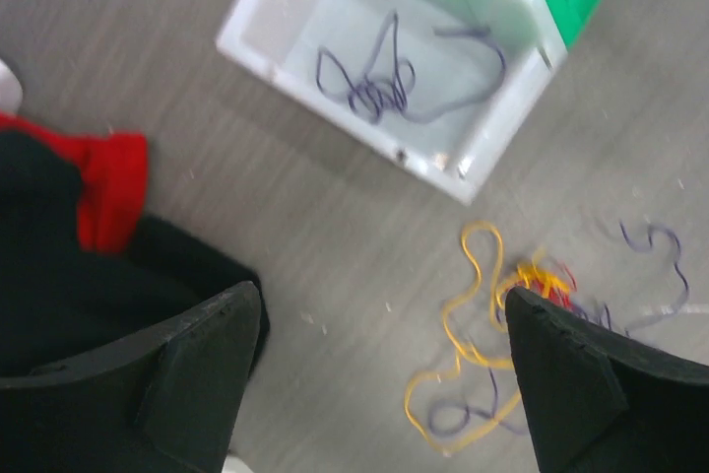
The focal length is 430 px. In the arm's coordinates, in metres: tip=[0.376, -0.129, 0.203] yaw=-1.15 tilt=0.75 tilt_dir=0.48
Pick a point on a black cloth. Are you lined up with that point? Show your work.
Black cloth: pixel (61, 298)
Spot straight below the gripper: (398, 232)
Gap right in the picture: about -0.127 m
Gap up in the picture: about -0.008 m
Picture right, in the arm's axes = (cos(yaw), sin(yaw)) = (cos(-1.15), sin(-1.15)) = (0.408, -0.913)
Picture up, in the arm's axes = (-sin(yaw), cos(yaw)) = (0.913, 0.408)
Move = gap right * picture right + gap up * picture up = -0.127 * (0.408, -0.913) + (-0.008) * (0.913, 0.408) = (-0.059, 0.113) m
New position = tip + move = (0.376, -0.129) + (-0.059, 0.113) = (0.317, -0.016) m
Length of the move = sqrt((-0.059)^2 + 0.113^2) = 0.127 m
Lined up (within 0.02 m)? 0.127 >= 0.02, so no
